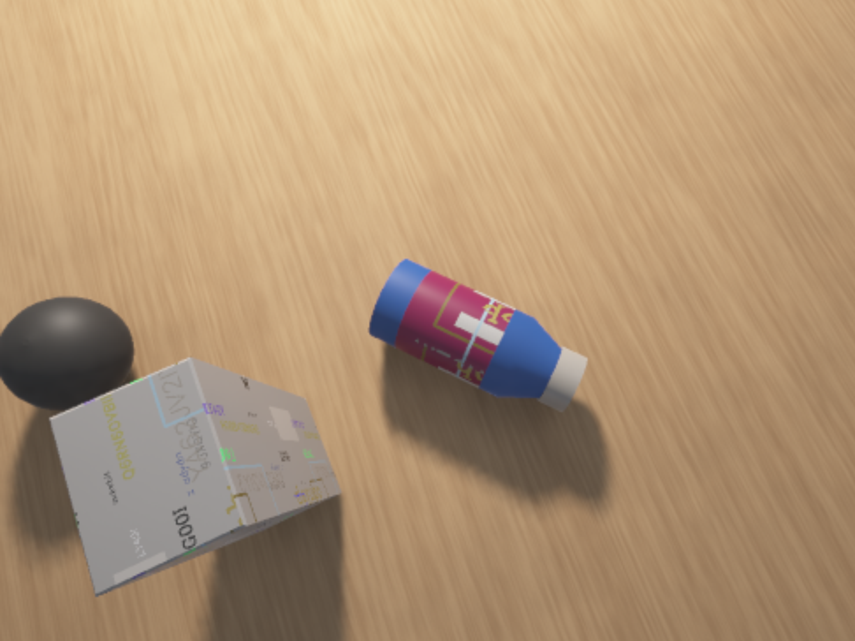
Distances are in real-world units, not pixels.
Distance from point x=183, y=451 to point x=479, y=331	0.138 m
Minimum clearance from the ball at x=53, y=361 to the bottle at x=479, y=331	0.122 m
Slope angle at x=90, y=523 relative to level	0°
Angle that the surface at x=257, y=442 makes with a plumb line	0°
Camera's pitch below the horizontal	76°
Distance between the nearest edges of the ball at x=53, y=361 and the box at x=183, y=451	0.054 m
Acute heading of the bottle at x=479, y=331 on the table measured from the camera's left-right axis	27°
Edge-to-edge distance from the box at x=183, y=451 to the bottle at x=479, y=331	0.048 m
